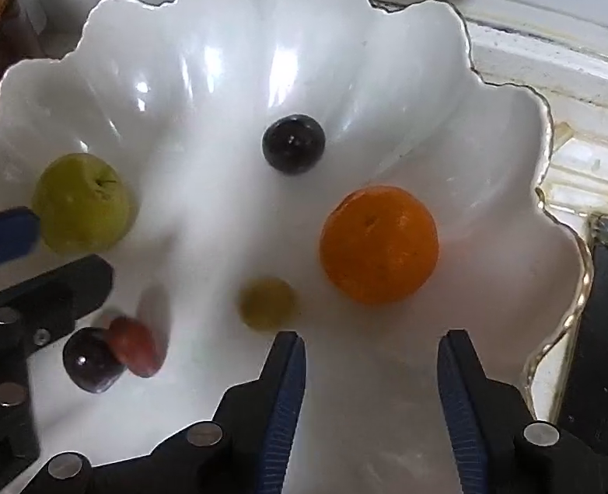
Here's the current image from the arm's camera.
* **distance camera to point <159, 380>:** 19.9 cm
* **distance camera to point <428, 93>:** 19.4 cm
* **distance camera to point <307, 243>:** 21.2 cm
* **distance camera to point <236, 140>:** 24.1 cm
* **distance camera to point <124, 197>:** 21.7 cm
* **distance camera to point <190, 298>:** 21.4 cm
